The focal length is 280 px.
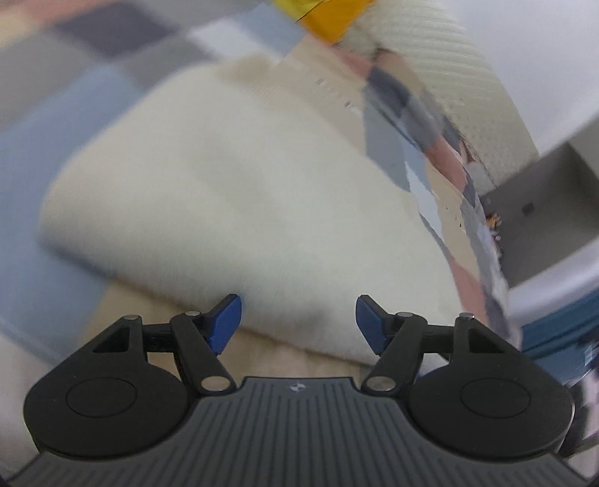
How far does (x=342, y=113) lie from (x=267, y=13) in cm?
40.2

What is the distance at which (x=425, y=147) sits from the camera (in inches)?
35.80

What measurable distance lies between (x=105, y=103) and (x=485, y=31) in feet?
4.887

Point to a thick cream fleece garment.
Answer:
(233,195)

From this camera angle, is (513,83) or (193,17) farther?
(513,83)

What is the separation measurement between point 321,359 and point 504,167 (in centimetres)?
158.2

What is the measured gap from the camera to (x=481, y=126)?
1.117 m

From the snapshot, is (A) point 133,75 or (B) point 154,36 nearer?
(A) point 133,75

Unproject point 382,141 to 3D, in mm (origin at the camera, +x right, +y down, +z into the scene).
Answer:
(208, -241, 661)

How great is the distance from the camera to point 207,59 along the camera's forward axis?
36.1 cm

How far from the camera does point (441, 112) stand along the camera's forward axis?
1.087 meters

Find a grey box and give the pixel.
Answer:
[550,209]

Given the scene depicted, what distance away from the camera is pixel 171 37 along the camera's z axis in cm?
32.8

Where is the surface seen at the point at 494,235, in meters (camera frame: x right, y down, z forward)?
(1.273, -0.014, 1.523)

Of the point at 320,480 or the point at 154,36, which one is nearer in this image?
the point at 320,480

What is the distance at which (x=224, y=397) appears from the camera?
0.185ft

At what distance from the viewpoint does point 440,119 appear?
1054mm

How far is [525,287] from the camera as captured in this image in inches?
51.47

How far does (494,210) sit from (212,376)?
6.194 feet
